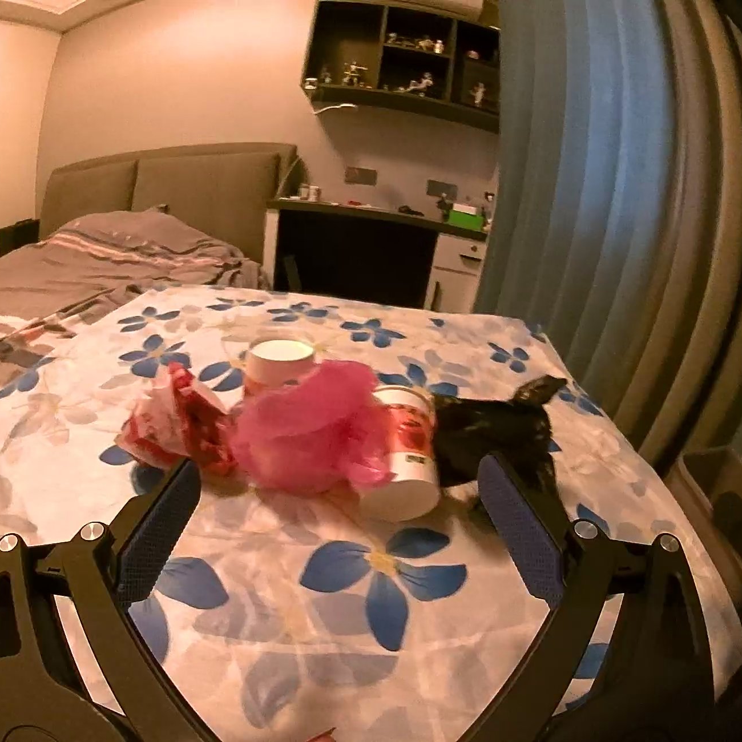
Prompt: Estimate how far the red wrapper located at <180, 421> lies from the flowered sheet located at <294, 617> in the physical scene. I need it in centimeters. Round it.
Response: 14cm

Prompt: Is the pink plastic bag located at <316, 434>'s width under 6cm?
Response: No

Prompt: Next: the flowered sheet located at <294, 617> or the pink plastic bag located at <316, 434>, which is closer to the camera?
Response: The flowered sheet

